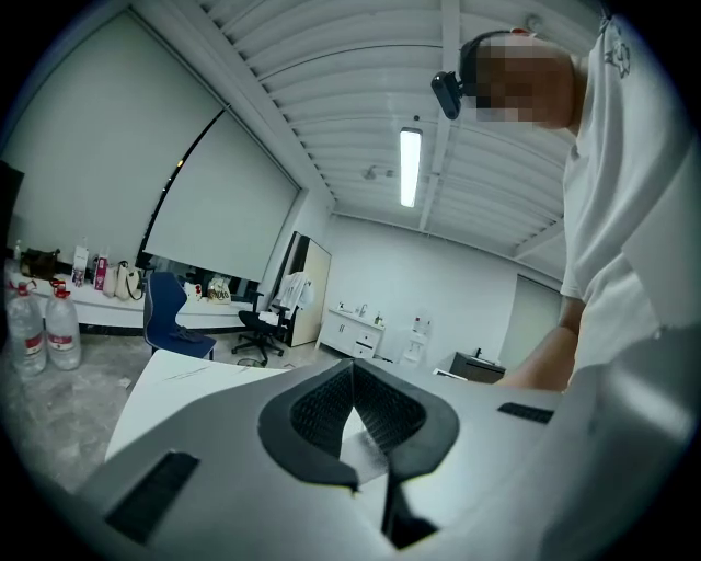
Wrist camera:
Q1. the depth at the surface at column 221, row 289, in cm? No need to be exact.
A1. Around 207cm.

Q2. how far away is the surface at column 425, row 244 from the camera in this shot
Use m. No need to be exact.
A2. Around 3.30m.

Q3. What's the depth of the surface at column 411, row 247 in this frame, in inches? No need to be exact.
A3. Around 133in.

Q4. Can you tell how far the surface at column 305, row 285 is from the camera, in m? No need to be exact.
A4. Around 2.37m.

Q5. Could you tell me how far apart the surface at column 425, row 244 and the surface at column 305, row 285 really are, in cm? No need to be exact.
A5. Around 256cm.

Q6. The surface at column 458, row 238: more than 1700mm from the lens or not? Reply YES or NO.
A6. YES.

